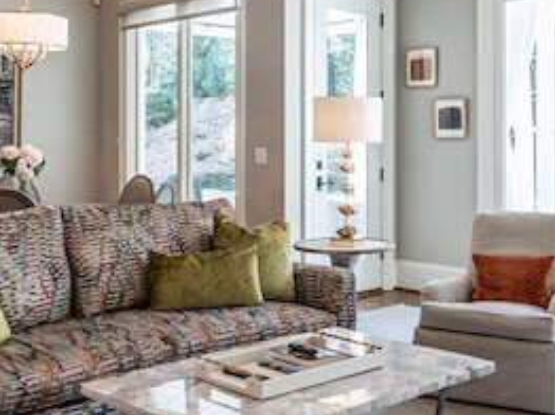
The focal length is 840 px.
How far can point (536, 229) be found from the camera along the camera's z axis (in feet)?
13.7

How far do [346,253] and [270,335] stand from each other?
865mm

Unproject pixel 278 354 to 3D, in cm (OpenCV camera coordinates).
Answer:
(1, 47, 283)

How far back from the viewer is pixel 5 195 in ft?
15.3

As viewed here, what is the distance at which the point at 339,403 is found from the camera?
248cm

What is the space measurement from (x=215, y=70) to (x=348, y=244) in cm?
235

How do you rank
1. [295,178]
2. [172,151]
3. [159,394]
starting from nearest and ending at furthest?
1. [159,394]
2. [295,178]
3. [172,151]

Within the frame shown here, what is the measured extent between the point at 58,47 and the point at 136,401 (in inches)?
142

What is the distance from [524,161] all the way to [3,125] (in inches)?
162

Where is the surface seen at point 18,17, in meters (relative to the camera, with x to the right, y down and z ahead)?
(-1.64, -1.20, 5.27)

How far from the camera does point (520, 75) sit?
223 inches

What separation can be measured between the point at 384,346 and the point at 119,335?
1.04 metres

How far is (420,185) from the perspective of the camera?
20.7 feet

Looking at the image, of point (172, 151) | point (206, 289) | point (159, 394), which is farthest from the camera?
point (172, 151)

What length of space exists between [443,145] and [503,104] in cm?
57

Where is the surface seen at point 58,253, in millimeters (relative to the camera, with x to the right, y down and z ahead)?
(-945, 188, 3721)

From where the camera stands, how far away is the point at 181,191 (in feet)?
22.2

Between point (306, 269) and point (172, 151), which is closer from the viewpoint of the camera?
point (306, 269)

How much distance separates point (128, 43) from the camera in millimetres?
7080

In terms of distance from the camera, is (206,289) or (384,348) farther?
(206,289)

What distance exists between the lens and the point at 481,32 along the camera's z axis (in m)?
5.79

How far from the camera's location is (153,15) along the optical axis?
6.78 m
